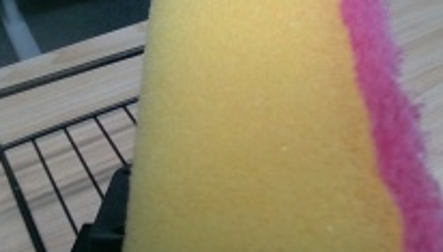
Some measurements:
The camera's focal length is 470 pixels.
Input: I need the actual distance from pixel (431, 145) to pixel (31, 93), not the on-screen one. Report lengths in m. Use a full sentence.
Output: The distance separating pixel (431, 145) and pixel (31, 93) is roughly 0.262 m.
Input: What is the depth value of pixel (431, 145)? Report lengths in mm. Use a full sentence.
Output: Pixel (431, 145) lies at roughly 297 mm from the camera.
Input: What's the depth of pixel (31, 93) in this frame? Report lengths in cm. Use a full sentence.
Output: The camera sees pixel (31, 93) at a depth of 31.7 cm.
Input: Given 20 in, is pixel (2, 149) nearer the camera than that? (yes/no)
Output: yes
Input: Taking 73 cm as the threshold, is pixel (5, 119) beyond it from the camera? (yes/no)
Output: no
